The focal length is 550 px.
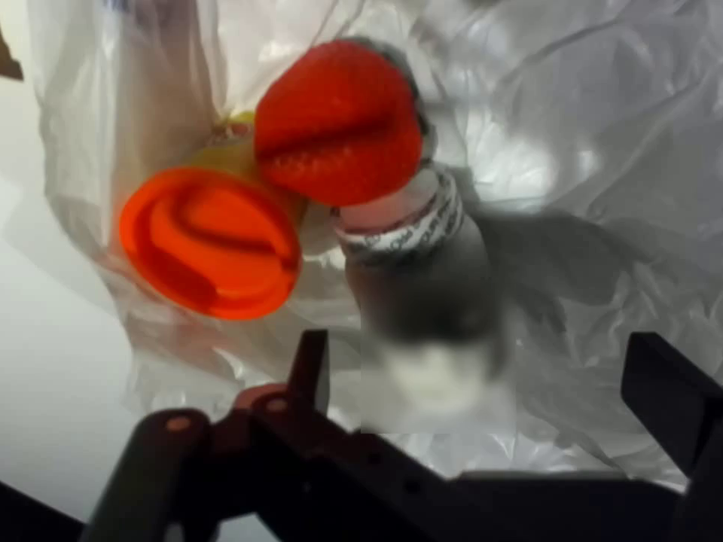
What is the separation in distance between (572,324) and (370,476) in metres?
0.152

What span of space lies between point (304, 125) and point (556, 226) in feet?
0.329

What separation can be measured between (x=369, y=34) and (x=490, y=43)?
35 millimetres

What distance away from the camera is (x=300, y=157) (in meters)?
0.144

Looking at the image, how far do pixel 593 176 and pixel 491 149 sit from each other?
34mm

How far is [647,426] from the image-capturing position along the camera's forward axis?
0.144m

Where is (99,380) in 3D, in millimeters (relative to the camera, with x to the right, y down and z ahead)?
(-157, 66, 335)

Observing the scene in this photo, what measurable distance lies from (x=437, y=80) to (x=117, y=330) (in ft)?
0.721

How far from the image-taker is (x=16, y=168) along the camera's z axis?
0.229 m

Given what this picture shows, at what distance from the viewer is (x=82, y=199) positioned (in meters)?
0.158

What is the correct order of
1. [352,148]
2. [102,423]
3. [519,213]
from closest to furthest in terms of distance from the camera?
[352,148], [519,213], [102,423]

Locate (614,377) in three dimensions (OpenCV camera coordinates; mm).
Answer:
(100, 42, 215)

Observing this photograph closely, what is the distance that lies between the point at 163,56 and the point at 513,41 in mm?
96

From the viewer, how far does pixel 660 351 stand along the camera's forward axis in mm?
139

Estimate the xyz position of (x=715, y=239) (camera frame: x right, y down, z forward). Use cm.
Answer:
(11.9, -1.1, 18.4)

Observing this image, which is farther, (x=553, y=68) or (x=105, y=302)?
(x=105, y=302)

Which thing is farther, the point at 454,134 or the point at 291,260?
the point at 454,134

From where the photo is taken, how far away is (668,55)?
0.495ft

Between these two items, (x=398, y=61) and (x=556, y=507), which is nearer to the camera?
(x=556, y=507)

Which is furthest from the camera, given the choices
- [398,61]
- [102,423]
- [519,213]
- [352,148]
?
[102,423]

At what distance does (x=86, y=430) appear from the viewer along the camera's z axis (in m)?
0.384

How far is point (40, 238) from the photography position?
0.256m

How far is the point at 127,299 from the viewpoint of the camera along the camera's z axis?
0.175 m
